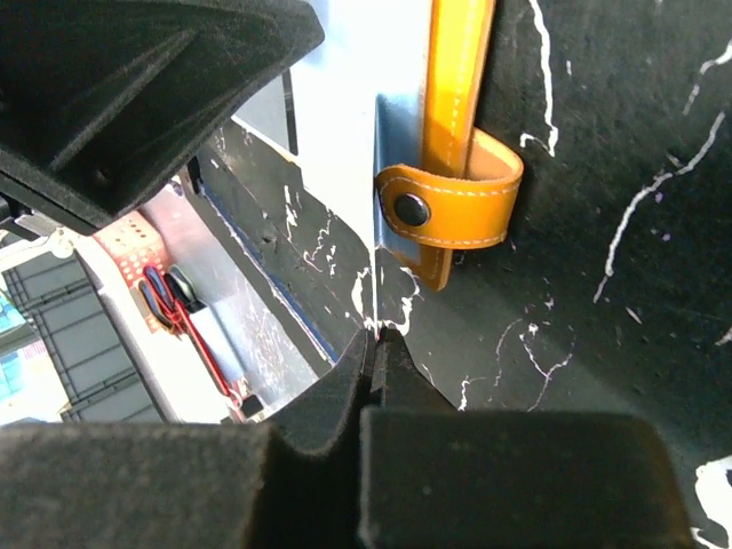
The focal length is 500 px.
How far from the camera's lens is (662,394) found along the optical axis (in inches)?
4.57

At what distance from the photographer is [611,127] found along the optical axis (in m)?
0.098

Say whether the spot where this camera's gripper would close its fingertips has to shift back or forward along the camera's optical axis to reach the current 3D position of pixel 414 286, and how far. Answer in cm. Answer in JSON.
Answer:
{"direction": "forward", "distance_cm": 4.7}

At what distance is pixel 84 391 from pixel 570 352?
259.5cm

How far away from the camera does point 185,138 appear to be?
0.141m

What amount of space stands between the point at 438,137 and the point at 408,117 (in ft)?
0.037

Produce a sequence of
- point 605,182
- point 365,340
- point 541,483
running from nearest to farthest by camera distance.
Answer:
1. point 541,483
2. point 605,182
3. point 365,340

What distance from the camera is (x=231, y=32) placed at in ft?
0.416

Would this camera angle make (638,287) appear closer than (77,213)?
Yes

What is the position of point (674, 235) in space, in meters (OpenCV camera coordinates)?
(0.063, -0.008, 0.097)

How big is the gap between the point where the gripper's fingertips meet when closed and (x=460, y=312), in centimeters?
4.1

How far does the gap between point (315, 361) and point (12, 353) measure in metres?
2.772

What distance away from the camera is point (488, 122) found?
0.126 meters

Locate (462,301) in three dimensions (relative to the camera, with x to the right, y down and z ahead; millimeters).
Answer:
(34, 9, 173)

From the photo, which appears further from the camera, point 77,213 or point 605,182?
point 77,213

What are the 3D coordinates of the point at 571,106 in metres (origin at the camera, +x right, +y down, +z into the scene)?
(0.044, -0.036, 0.104)

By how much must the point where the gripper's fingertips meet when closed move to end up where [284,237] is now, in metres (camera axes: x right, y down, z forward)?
(-0.053, -0.042, 0.159)

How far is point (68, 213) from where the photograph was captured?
130 mm

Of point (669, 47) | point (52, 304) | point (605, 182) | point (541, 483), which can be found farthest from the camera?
point (52, 304)

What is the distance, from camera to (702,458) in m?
0.114

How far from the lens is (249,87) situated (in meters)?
0.141

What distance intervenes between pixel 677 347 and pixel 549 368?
0.046 meters

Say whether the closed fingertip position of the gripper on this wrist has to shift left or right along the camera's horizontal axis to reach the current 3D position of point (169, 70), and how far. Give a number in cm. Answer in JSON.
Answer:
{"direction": "left", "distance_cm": 5.2}

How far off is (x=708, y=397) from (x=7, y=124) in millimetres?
168

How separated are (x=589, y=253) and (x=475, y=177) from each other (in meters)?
0.037

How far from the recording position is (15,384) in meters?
2.449
